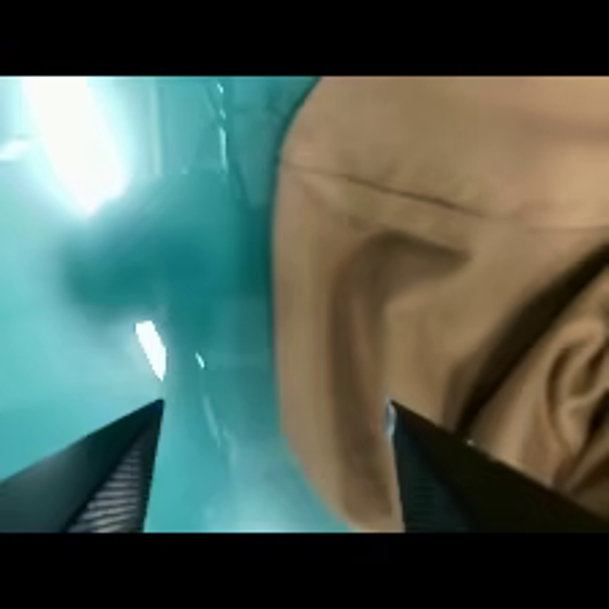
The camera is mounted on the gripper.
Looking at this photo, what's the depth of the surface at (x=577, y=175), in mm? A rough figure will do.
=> Somewhere near 181 millimeters.
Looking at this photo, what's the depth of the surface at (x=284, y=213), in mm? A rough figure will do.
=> Somewhere near 175 millimeters.
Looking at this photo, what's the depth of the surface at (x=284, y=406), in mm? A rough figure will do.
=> Somewhere near 192 millimeters.
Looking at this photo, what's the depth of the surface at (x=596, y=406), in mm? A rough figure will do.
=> Somewhere near 211 millimeters.
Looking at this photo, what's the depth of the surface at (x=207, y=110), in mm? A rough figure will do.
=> Somewhere near 167 millimeters.
